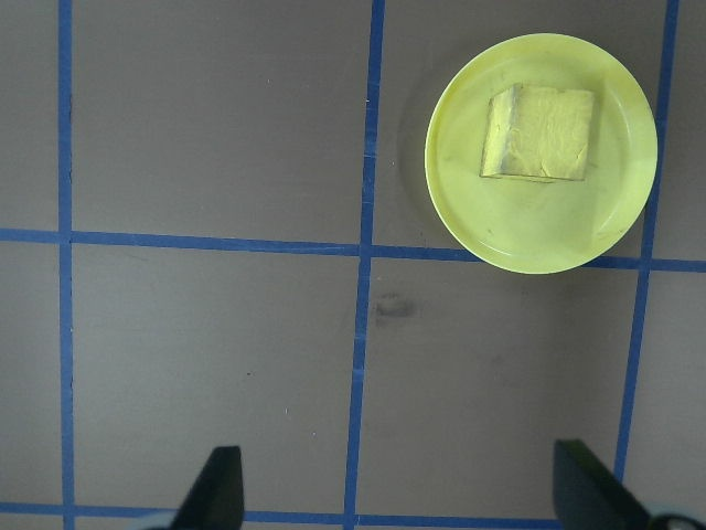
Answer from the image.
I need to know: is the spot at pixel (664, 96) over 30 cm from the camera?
yep
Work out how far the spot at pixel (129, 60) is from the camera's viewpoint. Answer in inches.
15.6 in
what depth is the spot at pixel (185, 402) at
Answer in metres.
0.433 m
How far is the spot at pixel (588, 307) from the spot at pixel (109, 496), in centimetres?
44.4 cm
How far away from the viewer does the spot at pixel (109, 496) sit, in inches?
17.3 in
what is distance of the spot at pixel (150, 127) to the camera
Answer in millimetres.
403 mm
